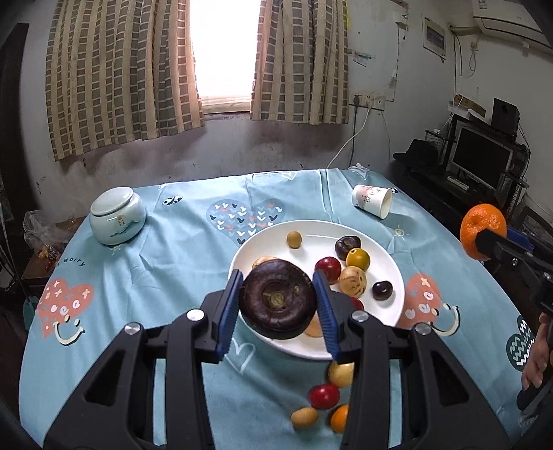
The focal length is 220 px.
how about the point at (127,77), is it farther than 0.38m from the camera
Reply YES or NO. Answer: YES
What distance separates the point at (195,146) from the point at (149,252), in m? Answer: Estimated: 0.741m.
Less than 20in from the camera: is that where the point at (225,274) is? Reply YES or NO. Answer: YES
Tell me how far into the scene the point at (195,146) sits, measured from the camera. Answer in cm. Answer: Roughly 93.9cm from the viewpoint.
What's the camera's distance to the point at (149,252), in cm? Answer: 35.0cm, roughly.
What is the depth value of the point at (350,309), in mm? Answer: Its depth is about 85mm.
